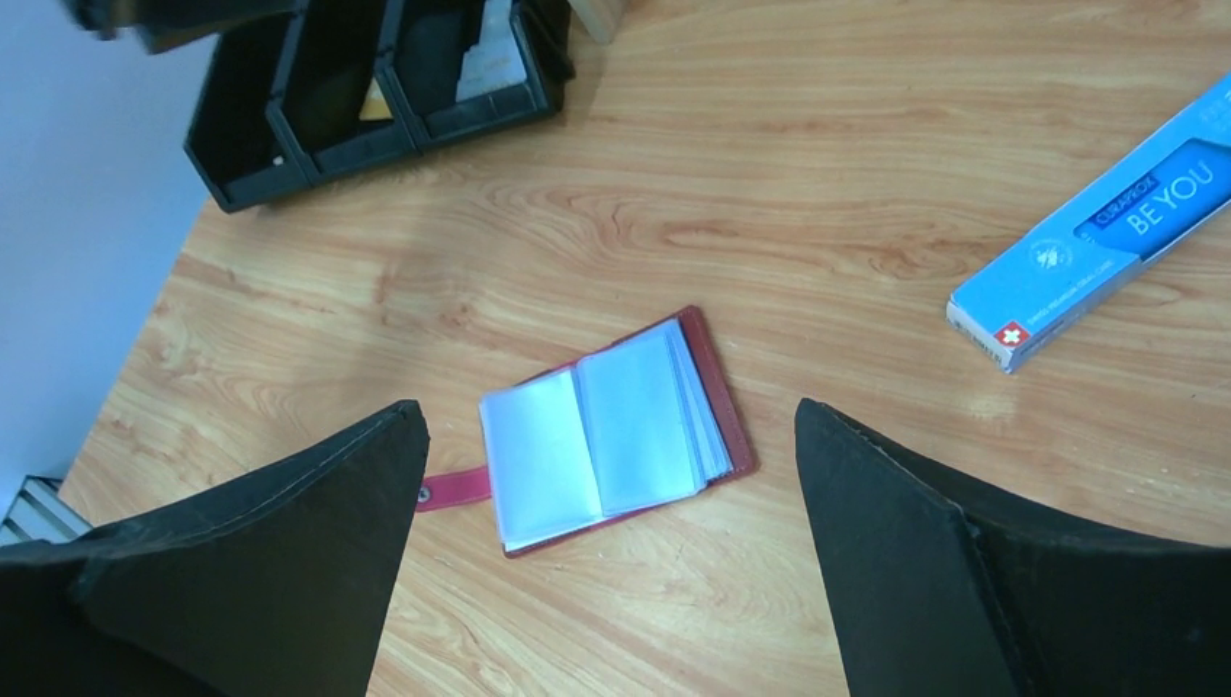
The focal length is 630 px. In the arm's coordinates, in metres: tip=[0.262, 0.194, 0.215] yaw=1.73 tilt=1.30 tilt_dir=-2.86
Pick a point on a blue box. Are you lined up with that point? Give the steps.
Blue box: at (1114, 231)
Where the gripper would land if it went straight down: (768, 519)
Gap right in the picture ~ 0.167 m
Gap up in the picture ~ 0.107 m
Picture right, in the arm's axes = (cos(yaw), sin(yaw)) = (cos(1.73), sin(1.73)) = (-0.159, 0.987)
Picture up, in the arm's axes = (-sin(yaw), cos(yaw)) = (-0.987, -0.159)
Move = gap right * picture right + gap up * picture up = 0.167 * (-0.159, 0.987) + 0.107 * (-0.987, -0.159) = (-0.132, 0.148) m
Goal = tip + move = (0.262, 0.194) + (-0.132, 0.148) = (0.130, 0.342) m
Distance to move = sqrt((-0.132)**2 + 0.148**2) = 0.198 m
Lined up (within 0.02 m)? 0.198 >= 0.02, so no
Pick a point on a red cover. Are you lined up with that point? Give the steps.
Red cover: at (459, 487)
Where the gripper would land if it went straight down: (768, 519)
Gap right in the picture ~ -0.189 m
Gap up in the picture ~ 0.029 m
Picture right, in the arm's axes = (cos(yaw), sin(yaw)) = (cos(1.73), sin(1.73)) = (-0.159, 0.987)
Picture up, in the arm's axes = (-sin(yaw), cos(yaw)) = (-0.987, -0.159)
Move = gap right * picture right + gap up * picture up = -0.189 * (-0.159, 0.987) + 0.029 * (-0.987, -0.159) = (0.001, -0.191) m
Goal = tip + move = (0.262, 0.194) + (0.001, -0.191) = (0.263, 0.003) m
Distance to move = sqrt(0.001**2 + (-0.191)**2) = 0.191 m
Lined up (within 0.02 m)? 0.191 >= 0.02, so no
